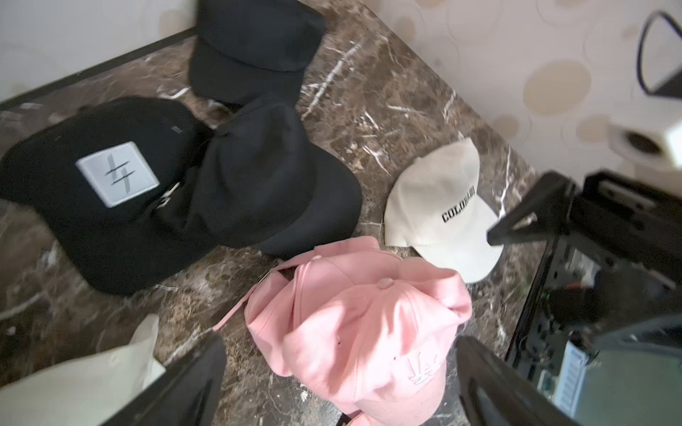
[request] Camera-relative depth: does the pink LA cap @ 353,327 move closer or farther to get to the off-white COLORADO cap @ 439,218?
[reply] farther
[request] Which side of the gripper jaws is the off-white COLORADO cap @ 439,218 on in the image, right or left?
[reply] right
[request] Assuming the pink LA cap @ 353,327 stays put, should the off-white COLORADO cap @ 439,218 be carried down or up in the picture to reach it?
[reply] down
